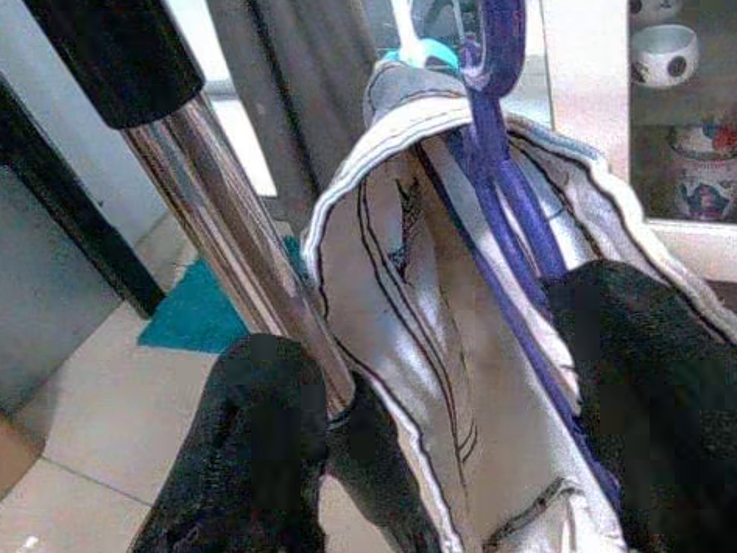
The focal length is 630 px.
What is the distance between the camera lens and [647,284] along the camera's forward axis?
3.31 inches

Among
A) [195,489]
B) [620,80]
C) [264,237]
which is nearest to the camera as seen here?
[195,489]

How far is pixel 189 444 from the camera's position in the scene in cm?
7.5

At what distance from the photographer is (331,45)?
2.674ft

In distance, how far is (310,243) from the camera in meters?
0.170

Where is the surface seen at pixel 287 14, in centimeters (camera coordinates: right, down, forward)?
(-10.1, -32.9, 80.3)

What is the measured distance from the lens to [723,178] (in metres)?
0.525

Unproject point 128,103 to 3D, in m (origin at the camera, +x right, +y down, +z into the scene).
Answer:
(-0.049, -0.036, 0.133)

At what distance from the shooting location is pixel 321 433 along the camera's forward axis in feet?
0.291

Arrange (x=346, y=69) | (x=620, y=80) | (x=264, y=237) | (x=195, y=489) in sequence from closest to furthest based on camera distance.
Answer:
(x=195, y=489)
(x=264, y=237)
(x=620, y=80)
(x=346, y=69)

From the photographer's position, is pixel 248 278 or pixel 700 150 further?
pixel 700 150

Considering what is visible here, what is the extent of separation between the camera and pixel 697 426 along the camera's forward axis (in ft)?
0.209

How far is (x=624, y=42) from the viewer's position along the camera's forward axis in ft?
1.449

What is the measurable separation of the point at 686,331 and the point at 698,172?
20.75 inches

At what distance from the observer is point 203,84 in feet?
0.477

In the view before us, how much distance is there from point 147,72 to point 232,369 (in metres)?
0.074

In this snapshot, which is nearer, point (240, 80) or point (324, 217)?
point (324, 217)

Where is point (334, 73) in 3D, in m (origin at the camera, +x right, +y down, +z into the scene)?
(-0.044, -0.267, 0.841)

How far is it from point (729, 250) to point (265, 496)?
1.848 ft

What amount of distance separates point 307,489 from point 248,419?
0.036 feet

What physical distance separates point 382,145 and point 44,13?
0.230 feet

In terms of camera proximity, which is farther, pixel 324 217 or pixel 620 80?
pixel 620 80
